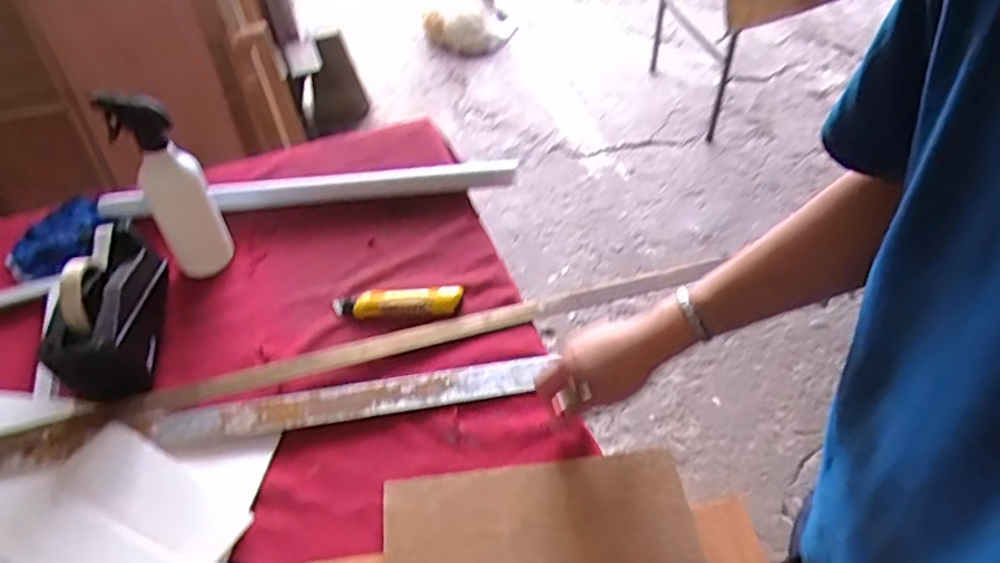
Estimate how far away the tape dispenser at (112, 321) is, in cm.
72.0
